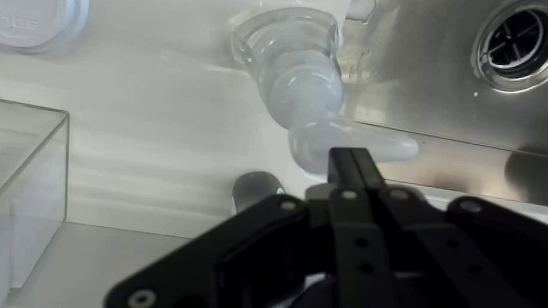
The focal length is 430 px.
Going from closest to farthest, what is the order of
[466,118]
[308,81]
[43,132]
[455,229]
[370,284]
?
1. [370,284]
2. [455,229]
3. [308,81]
4. [43,132]
5. [466,118]

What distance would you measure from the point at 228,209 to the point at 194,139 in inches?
3.23

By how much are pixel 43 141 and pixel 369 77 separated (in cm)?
37.9

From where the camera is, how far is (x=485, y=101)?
0.58m

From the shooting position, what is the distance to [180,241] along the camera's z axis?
0.42 metres

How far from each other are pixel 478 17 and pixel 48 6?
0.47 meters

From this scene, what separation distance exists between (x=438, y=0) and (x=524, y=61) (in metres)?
0.16

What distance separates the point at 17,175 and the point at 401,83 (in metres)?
0.44

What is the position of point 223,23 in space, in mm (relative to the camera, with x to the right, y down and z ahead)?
(-39, -101, 330)

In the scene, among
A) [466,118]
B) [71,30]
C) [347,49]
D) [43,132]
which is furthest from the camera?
[466,118]

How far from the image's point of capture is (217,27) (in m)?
0.33

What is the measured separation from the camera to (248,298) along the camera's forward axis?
0.384 ft

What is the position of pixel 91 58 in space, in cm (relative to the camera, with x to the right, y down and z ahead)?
(-14.3, -7.6, 33.6)

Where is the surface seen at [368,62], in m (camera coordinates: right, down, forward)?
(0.118, -0.114, 0.537)

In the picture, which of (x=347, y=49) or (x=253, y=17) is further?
(x=347, y=49)

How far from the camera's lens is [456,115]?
58.3 cm

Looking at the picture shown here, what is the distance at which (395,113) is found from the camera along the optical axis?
571mm

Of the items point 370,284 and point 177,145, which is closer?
point 370,284

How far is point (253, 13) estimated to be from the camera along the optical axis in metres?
0.33

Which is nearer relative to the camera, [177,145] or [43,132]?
[43,132]

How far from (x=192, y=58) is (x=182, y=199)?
138mm

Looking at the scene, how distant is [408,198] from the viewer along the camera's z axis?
0.13 m

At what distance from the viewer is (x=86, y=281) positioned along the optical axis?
0.36 meters
